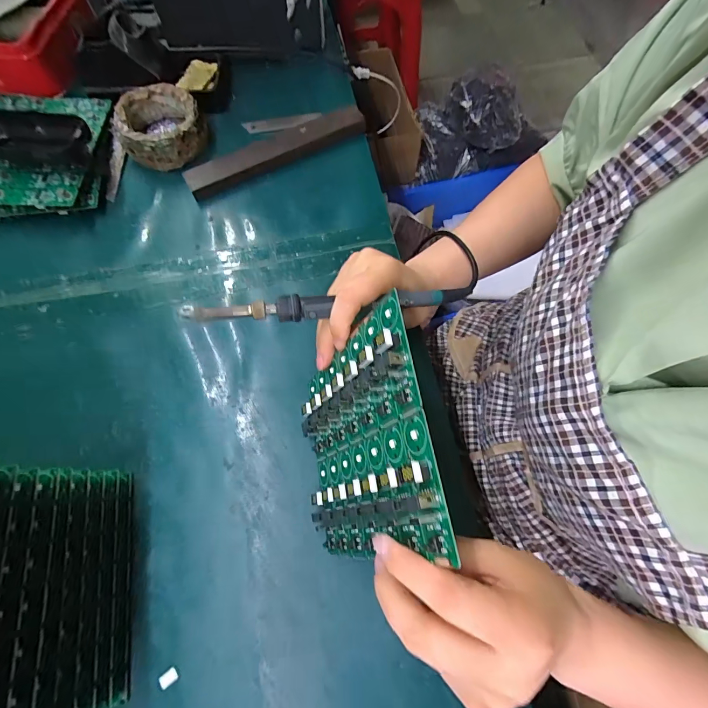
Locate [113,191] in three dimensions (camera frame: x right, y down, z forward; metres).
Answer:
(-0.255, -0.172, 0.394)

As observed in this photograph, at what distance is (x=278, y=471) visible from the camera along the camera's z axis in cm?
30.1

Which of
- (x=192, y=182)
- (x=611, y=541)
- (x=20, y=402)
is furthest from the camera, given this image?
(x=192, y=182)

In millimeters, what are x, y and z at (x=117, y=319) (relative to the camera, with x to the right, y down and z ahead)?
(-221, -32, 346)

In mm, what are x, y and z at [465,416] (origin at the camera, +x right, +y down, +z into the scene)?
(121, 68, 403)

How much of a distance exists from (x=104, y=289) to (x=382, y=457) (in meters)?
0.32

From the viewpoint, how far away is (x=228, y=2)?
0.40 meters

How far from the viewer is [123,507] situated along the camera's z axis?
280 millimetres

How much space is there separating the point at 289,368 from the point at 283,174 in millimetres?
226

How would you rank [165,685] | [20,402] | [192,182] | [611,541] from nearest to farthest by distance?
[611,541], [165,685], [20,402], [192,182]

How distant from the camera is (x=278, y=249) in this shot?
374 millimetres

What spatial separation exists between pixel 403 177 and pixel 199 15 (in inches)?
26.52

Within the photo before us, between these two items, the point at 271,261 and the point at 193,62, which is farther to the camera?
the point at 193,62

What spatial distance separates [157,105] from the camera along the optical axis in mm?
415

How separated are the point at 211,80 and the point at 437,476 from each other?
0.49m

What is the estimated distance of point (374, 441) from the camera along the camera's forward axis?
22.1 cm

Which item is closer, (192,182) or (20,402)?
(20,402)

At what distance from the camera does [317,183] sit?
404mm

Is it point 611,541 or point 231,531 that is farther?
point 231,531

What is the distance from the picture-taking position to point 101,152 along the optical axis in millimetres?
400

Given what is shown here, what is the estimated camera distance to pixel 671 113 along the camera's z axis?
0.17 m

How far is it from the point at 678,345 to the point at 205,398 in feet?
1.03

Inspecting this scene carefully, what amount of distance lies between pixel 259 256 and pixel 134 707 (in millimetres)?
359
